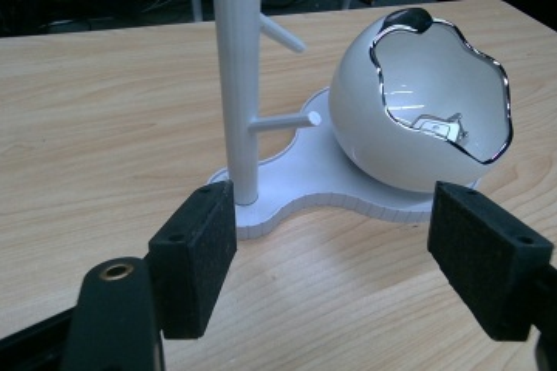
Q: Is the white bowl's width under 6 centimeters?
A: No
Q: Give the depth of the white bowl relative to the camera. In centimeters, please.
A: 28.0 centimeters
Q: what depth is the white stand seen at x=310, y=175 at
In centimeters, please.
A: 26.2 centimeters
